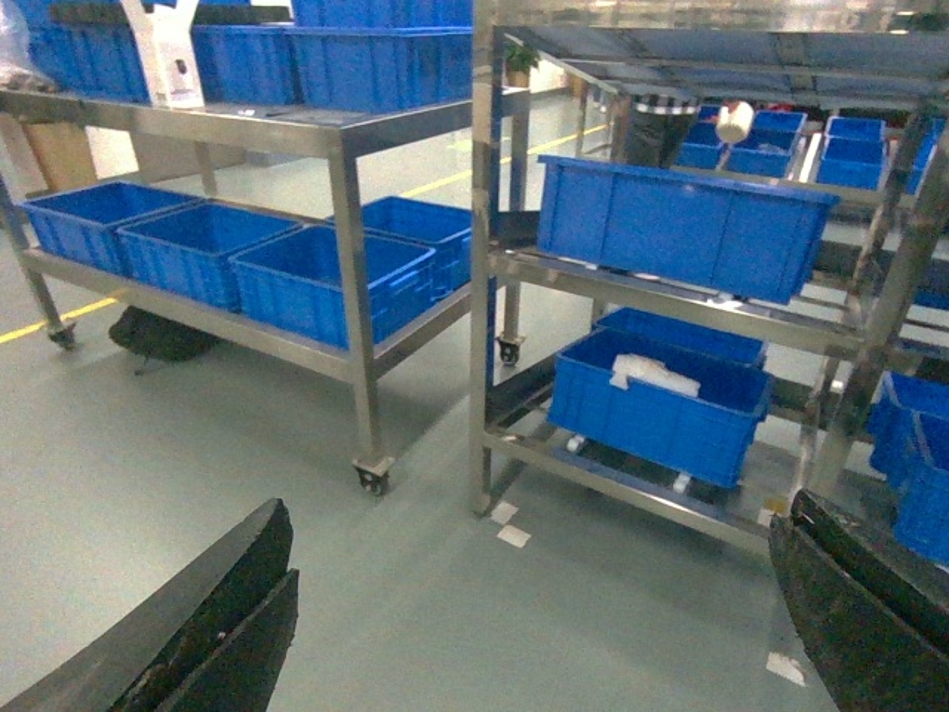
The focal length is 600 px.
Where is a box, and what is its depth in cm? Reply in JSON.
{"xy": [668, 223], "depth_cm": 99.1}
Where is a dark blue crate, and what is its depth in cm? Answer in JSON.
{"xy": [700, 436], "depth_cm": 118.3}
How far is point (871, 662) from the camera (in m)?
0.082
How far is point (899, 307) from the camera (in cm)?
81.9
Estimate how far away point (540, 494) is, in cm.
154.7
